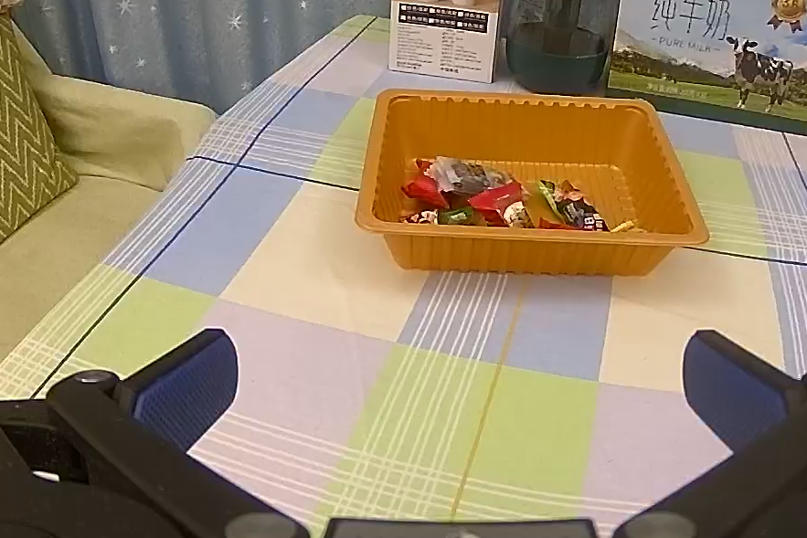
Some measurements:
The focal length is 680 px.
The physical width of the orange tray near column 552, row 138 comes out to 277 millimetres.
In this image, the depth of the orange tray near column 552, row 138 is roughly 681 millimetres.
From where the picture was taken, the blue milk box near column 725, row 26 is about 754 millimetres away.
